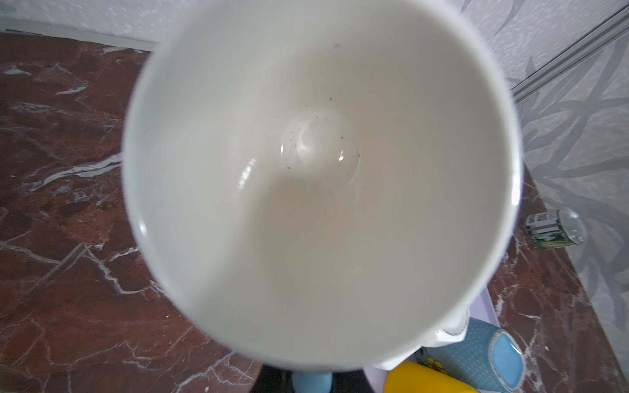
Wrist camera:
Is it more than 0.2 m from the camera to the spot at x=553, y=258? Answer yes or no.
yes
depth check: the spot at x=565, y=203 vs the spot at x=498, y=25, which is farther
spot at x=565, y=203
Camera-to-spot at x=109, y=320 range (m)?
0.231
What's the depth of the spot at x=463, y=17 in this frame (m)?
0.424
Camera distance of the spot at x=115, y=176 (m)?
0.275
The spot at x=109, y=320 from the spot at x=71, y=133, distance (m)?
0.218
